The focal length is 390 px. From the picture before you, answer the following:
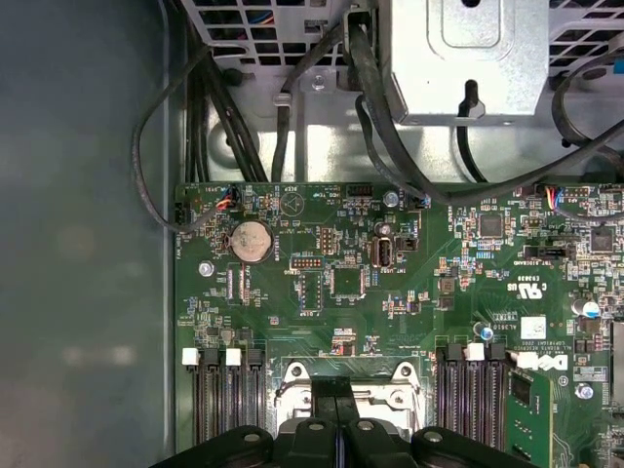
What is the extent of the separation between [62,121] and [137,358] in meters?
0.099

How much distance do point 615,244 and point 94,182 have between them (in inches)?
9.53

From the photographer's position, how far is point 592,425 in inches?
7.79

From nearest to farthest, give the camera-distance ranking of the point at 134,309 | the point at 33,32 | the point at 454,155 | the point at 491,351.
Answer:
the point at 33,32 < the point at 134,309 < the point at 491,351 < the point at 454,155

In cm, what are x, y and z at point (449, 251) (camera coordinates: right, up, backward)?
(7.2, -0.7, -19.8)

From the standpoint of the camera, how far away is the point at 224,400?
195 mm

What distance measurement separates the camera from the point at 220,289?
0.650ft

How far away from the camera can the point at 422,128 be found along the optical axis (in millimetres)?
213

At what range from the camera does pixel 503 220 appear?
0.199m

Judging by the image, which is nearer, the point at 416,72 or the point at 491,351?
the point at 416,72

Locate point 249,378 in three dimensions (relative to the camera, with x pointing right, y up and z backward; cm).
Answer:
(-3.1, -7.1, -19.5)

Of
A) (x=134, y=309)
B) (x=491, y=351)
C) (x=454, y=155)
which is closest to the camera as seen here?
(x=134, y=309)

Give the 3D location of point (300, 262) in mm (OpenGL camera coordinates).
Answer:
(-5, -13, -198)

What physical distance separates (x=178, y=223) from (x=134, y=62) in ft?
0.240

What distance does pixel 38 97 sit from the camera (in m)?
0.101

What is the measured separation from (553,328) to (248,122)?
19.6cm

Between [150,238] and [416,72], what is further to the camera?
[150,238]

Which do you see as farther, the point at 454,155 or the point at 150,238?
the point at 454,155

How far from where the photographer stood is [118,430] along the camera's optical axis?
14.5 cm

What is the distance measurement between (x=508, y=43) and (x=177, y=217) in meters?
0.153

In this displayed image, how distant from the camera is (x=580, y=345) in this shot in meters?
0.197

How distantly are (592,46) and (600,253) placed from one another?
102 mm

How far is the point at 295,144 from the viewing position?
214 millimetres
